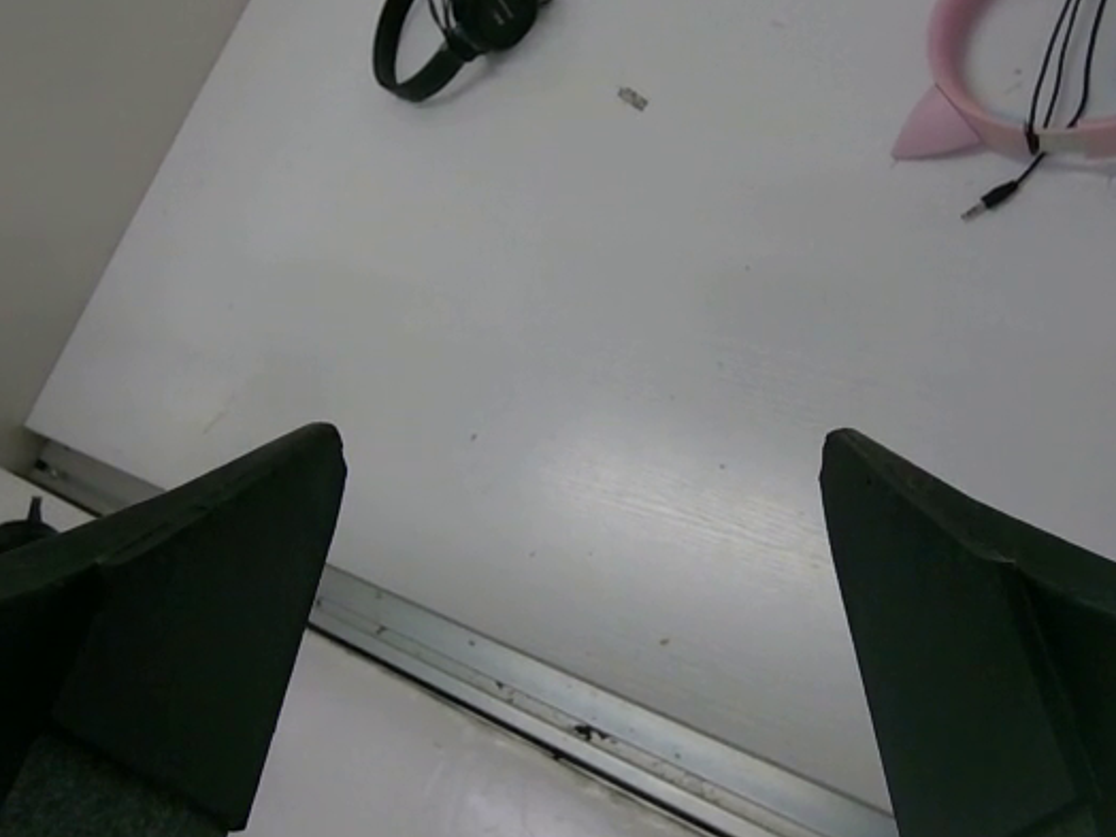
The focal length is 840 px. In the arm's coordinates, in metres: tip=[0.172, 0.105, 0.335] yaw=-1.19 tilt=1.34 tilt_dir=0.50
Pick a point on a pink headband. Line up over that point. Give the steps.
Pink headband: at (948, 122)
Going straight down, the gripper lands at: (889, 625)
Error right in the image ≈ 0.073 m
Error up in the image ≈ 0.276 m
Image right, in the arm's axes = (cos(yaw), sin(yaw)) = (cos(-1.19), sin(-1.19)) = (0.372, -0.928)
Image up, in the arm's axes = (-sin(yaw), cos(yaw)) = (0.928, 0.372)
Move = error right * image right + error up * image up = 0.073 * (0.372, -0.928) + 0.276 * (0.928, 0.372) = (0.283, 0.035) m
Target = tip + move = (0.172, 0.105) + (0.283, 0.035) = (0.455, 0.140) m
Length of the move = sqrt(0.283^2 + 0.035^2) = 0.285 m
Lined up to begin with (within 0.02 m)? 0.285 >= 0.02, so no
